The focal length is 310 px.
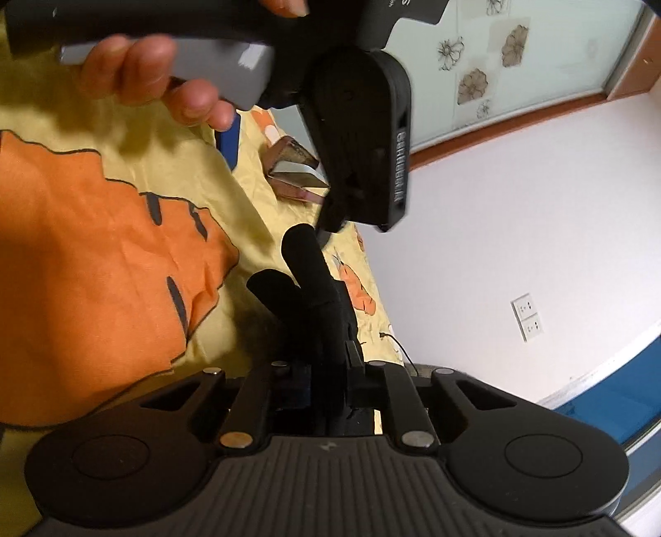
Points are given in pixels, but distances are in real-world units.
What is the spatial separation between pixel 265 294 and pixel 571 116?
70.74 inches

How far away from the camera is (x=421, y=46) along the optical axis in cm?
68.1

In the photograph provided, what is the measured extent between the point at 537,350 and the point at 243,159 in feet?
4.203

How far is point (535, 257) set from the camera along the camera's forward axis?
108.5 centimetres

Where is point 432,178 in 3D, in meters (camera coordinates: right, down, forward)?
(0.444, -0.428, 1.247)

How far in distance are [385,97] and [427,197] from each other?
1234mm

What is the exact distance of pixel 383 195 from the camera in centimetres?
13.9

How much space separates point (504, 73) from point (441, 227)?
2.321 feet

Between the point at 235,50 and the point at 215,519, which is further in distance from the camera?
the point at 235,50

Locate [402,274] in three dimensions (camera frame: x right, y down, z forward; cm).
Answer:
(29.0, -0.9, 123.0)

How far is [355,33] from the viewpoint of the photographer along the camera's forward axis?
9.0 centimetres

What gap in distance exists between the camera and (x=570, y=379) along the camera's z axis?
97.4 cm

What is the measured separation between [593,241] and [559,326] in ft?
1.406

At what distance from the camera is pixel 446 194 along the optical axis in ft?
4.014

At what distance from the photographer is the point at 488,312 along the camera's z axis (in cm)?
111.6

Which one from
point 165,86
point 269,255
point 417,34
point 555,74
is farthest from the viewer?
point 555,74

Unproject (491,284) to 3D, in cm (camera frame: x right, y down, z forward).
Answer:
(65.0, 3.0, 112.6)

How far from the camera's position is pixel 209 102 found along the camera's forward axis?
0.094 meters

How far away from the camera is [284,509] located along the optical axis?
0.038 meters

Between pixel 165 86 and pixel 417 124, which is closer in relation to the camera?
pixel 165 86

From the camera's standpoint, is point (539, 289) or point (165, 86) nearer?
point (165, 86)

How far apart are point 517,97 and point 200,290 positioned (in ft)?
4.829

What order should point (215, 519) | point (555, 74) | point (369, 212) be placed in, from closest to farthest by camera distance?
point (215, 519) → point (369, 212) → point (555, 74)
